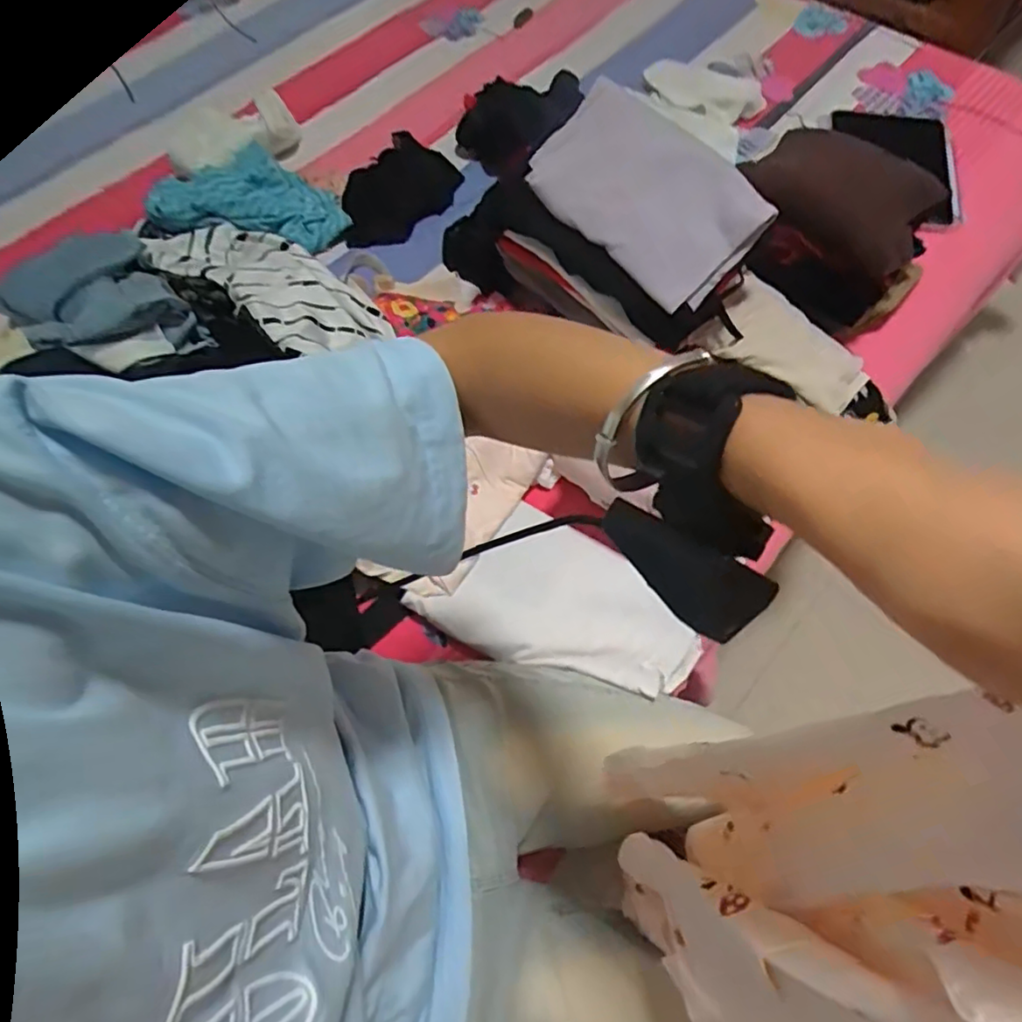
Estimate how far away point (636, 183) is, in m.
0.66
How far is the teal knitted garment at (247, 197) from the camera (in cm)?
85.5
